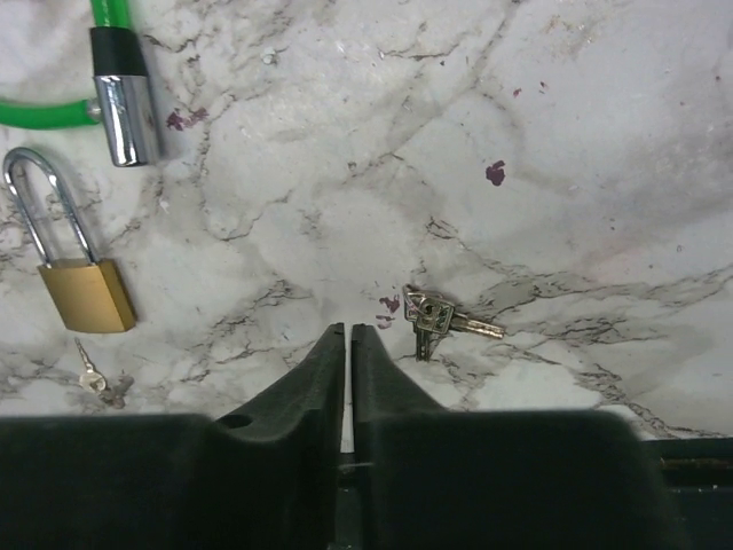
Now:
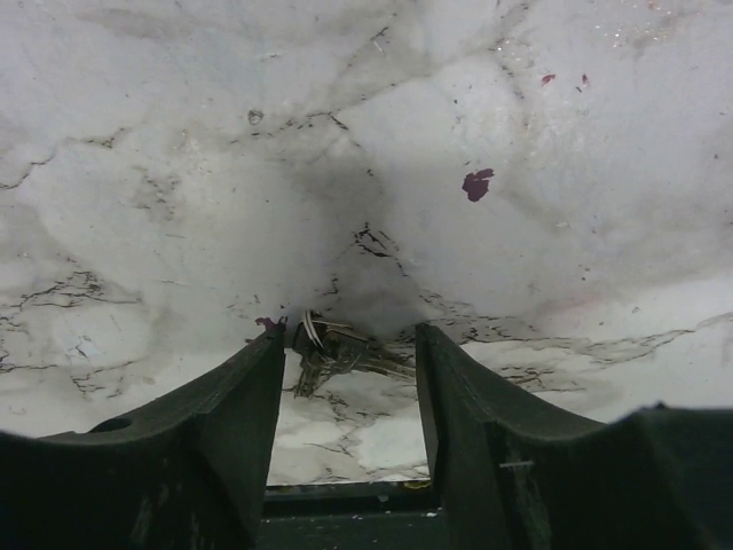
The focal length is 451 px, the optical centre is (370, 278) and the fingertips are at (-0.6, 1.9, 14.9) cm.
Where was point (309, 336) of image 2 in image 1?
[411, 308]
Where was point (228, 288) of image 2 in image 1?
[358, 278]
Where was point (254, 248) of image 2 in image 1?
[368, 247]
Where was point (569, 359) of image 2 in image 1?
[636, 305]
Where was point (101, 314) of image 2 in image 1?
[293, 308]
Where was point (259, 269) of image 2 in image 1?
[374, 262]
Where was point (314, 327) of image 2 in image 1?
[416, 300]
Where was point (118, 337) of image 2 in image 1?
[303, 323]
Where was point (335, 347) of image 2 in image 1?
[434, 315]
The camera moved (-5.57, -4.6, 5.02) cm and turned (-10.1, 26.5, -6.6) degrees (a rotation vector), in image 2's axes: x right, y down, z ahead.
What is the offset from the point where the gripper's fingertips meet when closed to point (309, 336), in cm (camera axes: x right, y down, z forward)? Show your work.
Same point in image 1: (411, 308)
Lens distortion: small
Without the rotation = (411, 308) rotated by (10.1, -26.5, 6.6) degrees = (195, 218)
Shift in y = 218 - 336 = -118 px
Pixels from centre = 218 - 278 = -60 px
Depth = (focal length * move down - pixels from centre * move ahead) / shift = (451 * (-4.6) - (-60) * 5.02) / (-118) = (-2074.6 - (-301.2)) / (-118) = -1773.4 / (-118) = 15.0 cm
Right of the camera = (x - centre x) * depth / focal length = (309 - 370) * 15.0 / 451 = -2.0 cm
Down from the camera = (y - centre y) * depth / focal length = (336 - 278) * 15.0 / 451 = 1.9 cm
From the fingertips = (right, down, depth) - fingertips = (-2.0, 1.9, 15.0) - (-0.6, 1.9, 14.9) = (-1.4, 0.0, 0.1) cm
Is that point where the fingertips would close? yes
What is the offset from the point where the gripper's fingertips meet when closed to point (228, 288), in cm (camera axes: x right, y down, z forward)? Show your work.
Same point in image 1: (358, 278)
Lens distortion: small
Without the rotation = (358, 278) rotated by (10.1, -26.5, 6.6) degrees = (133, 176)
Shift in y = 176 - 288 = -112 px
Pixels from centre = 176 - 278 = -102 px
Depth = (focal length * move down - pixels from centre * move ahead) / shift = (451 * (-4.6) - (-102) * 5.02) / (-112) = (-2074.6 - (-512.04)) / (-112) = -1562.56 / (-112) = 14.0 cm
Right of the camera = (x - centre x) * depth / focal length = (228 - 370) * 14.0 / 451 = -4.4 cm
Down from the camera = (y - centre y) * depth / focal length = (288 - 278) * 14.0 / 451 = 0.3 cm
From the fingertips = (right, down, depth) - fingertips = (-4.4, 0.3, 14.0) - (-0.6, 1.9, 14.9) = (-3.8, -1.6, -0.9) cm
Is that point where the fingertips would close? no
